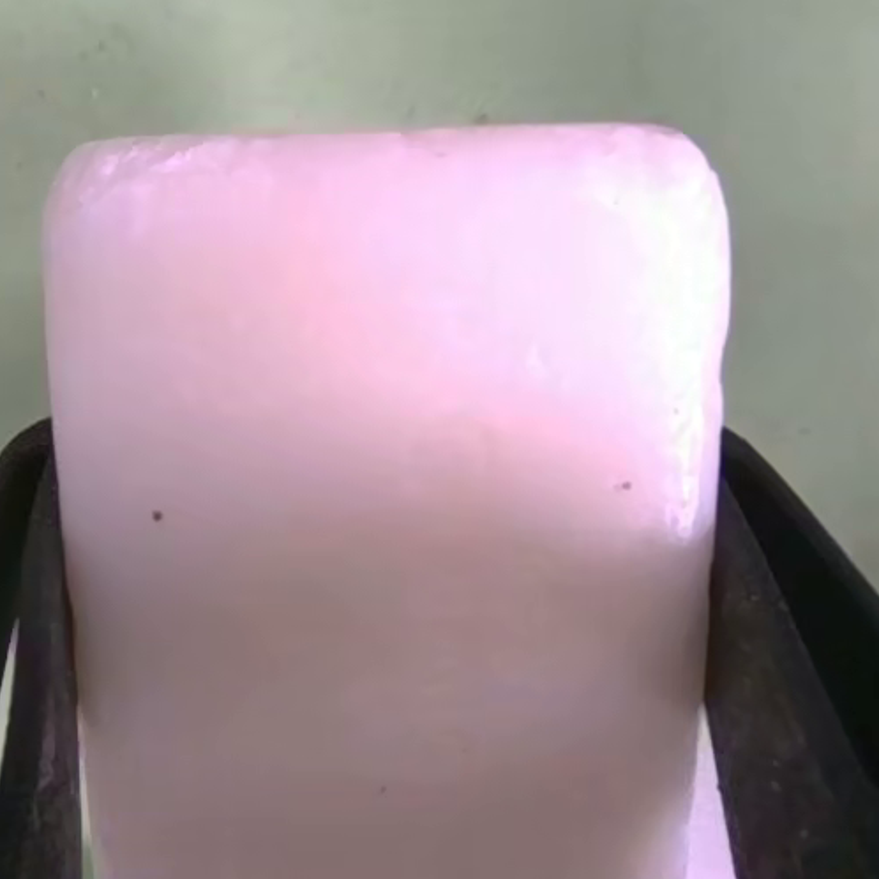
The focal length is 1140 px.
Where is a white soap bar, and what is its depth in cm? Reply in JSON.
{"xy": [385, 325], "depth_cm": 9.5}
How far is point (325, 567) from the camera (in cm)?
10.0
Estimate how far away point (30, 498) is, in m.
0.107
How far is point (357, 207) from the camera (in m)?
0.094
